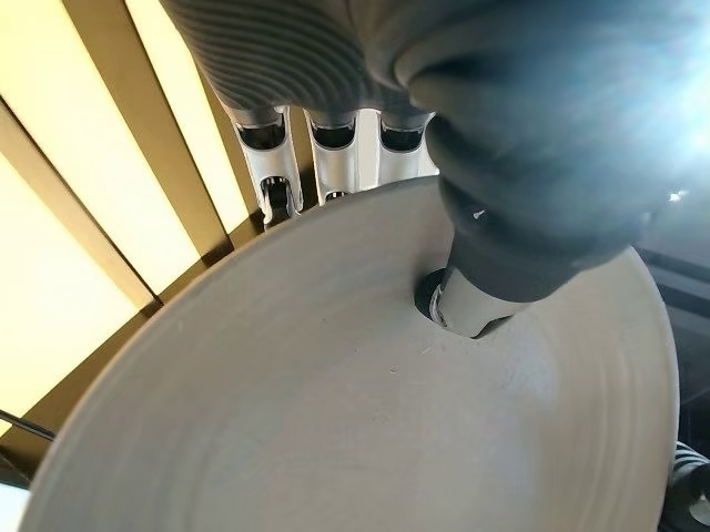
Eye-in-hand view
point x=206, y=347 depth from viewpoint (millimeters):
87
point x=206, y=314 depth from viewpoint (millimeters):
84
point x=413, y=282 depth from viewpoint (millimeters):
109
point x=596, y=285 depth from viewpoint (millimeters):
131
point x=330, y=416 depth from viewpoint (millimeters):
115
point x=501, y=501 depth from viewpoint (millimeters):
149
